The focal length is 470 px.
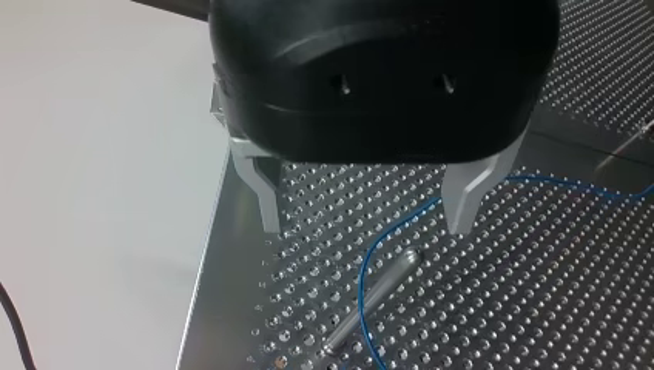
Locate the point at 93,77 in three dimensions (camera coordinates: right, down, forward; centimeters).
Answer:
(-24.5, -12.5, 48.2)

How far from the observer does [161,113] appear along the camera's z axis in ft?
1.571

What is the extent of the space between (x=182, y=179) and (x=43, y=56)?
8.16 inches

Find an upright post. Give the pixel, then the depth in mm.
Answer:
(378, 296), 278 mm

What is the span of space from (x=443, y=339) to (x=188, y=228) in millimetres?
243

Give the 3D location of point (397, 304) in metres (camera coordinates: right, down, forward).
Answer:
(0.058, 0.093, 0.416)

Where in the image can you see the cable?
[363, 275]

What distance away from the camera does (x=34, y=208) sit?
378mm

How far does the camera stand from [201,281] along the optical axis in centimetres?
37.5

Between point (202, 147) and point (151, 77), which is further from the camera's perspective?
point (151, 77)

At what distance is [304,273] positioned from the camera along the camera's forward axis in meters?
0.404

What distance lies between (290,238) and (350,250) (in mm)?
57

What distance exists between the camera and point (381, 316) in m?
0.405

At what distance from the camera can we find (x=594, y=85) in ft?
2.418

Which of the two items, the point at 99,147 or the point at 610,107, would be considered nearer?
the point at 99,147

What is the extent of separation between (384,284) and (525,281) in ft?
0.877

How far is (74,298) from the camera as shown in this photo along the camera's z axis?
345 mm

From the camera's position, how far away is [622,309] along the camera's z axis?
0.492 m

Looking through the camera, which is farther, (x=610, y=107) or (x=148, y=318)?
(x=610, y=107)
